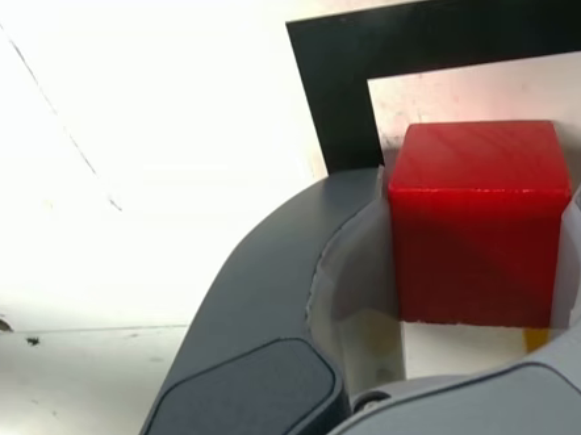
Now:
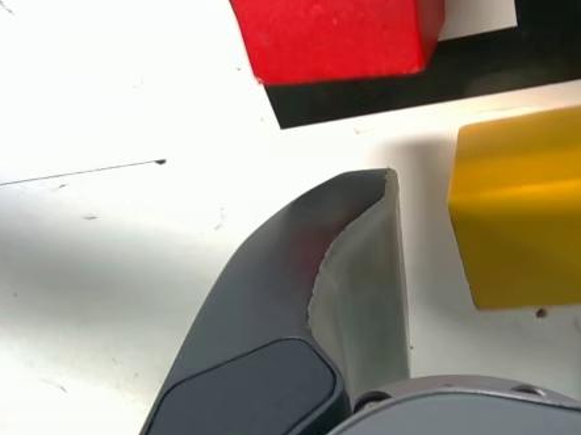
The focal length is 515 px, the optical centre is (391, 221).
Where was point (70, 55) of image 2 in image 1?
[171, 244]
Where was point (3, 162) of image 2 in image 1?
[74, 314]
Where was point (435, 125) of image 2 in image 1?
hidden
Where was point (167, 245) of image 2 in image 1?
hidden
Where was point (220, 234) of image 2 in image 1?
hidden
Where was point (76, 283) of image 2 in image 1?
[126, 406]
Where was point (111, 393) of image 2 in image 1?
out of view
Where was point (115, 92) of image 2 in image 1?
[209, 273]
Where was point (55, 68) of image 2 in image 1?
[152, 252]
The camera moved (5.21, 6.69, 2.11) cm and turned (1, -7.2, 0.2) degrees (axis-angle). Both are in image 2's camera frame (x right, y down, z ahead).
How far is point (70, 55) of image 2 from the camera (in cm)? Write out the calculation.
In image 1: (171, 244)
Lens distortion: small
Without the rotation = (171, 244) rotated by (-1, 7.2, -0.2) degrees = (244, 252)
Disparity in y = 252 - 55 = 197 px
Pixels from centre = 252 - 221 = 31 px
Depth = (focal length · move down - pixels from centre · move ahead) / disparity = (515 · 6.69 - 31 · 2.11) / 197 = (3445.35 - 65.41) / 197 = 3379.94 / 197 = 17.2 cm
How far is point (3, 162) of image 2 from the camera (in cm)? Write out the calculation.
In image 1: (74, 314)
Lens distortion: too large to triangulate
Estimated depth ≈ 20.4 cm
